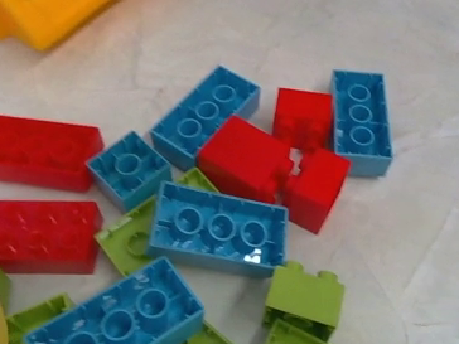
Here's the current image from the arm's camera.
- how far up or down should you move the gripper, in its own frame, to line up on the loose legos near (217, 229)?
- Move the gripper 75 mm down.
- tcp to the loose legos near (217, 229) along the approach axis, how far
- Close to 124 mm.
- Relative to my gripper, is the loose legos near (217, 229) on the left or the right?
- For the loose legos near (217, 229), it's left.
